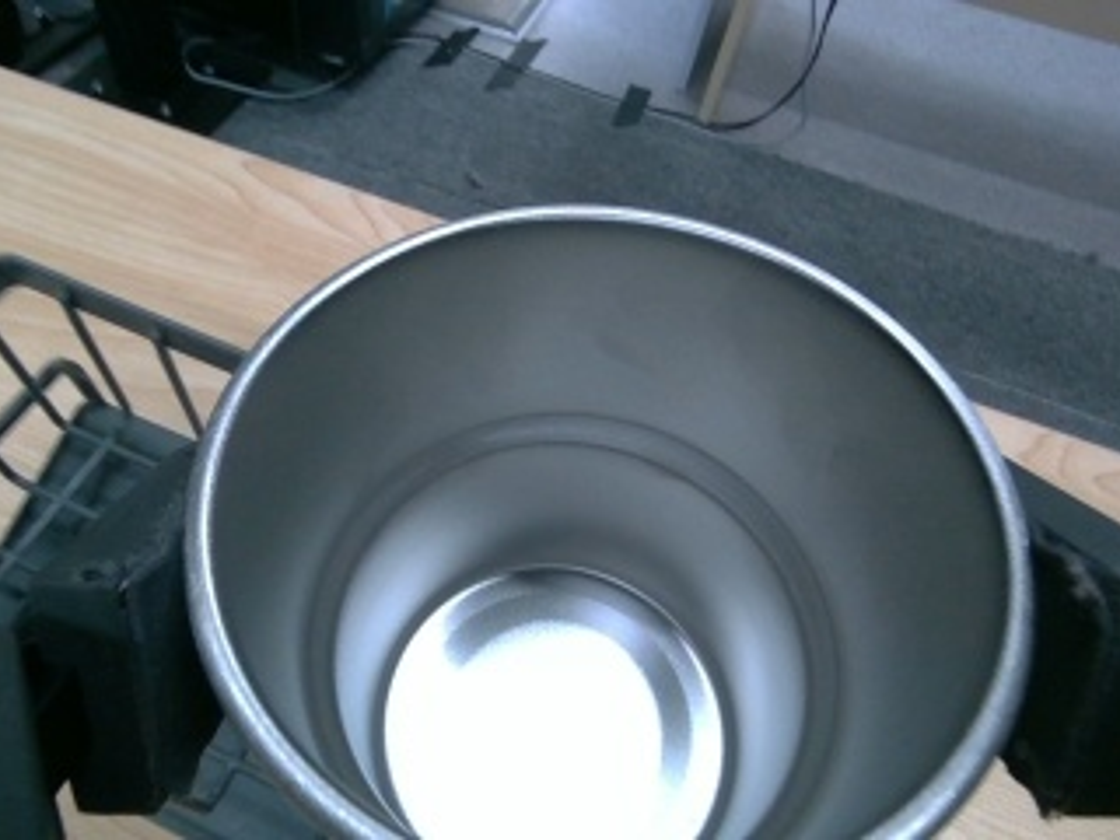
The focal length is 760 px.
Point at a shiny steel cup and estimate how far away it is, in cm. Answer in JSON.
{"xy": [610, 586], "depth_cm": 11.6}
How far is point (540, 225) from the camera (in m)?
0.084
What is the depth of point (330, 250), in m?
0.338
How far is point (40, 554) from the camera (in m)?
0.214
